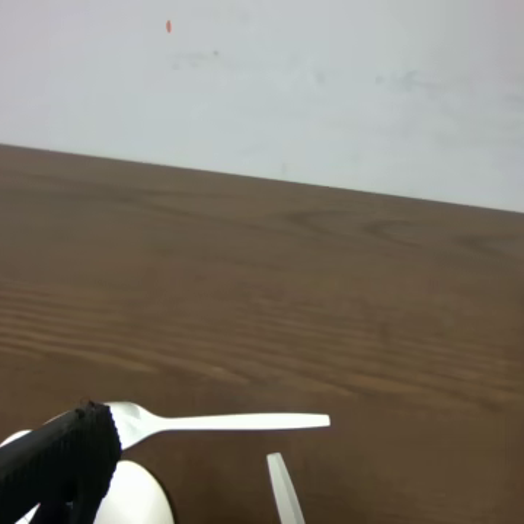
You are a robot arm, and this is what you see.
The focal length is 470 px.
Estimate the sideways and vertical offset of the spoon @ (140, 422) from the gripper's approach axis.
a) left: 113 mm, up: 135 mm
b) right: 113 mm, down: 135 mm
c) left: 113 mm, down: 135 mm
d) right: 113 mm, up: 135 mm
c) left: 113 mm, down: 135 mm
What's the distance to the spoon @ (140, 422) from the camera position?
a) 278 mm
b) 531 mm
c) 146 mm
a) 278 mm
